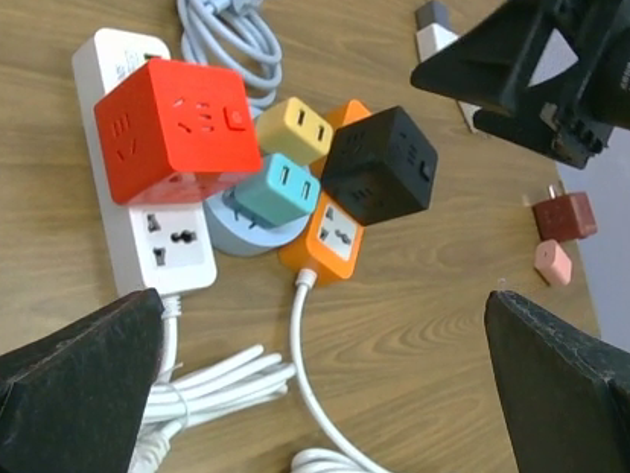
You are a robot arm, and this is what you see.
In the camera image, which one lacks the other on its left side: the black cube at (381, 165) or the red plug at (175, 126)?
A) the red plug B) the black cube
A) the red plug
If someone pokes the right side of the red plug at (175, 126) from the camera's perspective, does it slide closer or farther with respect to the black cube at (381, 165)?
A) farther B) closer
A) farther
